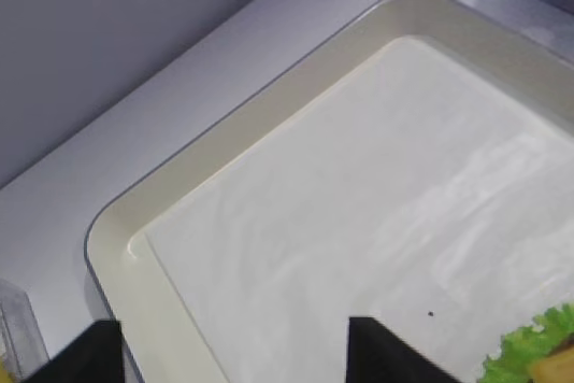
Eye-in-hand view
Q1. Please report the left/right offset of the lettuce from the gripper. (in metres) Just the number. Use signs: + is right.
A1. 0.112

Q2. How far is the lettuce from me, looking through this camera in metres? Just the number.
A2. 0.201

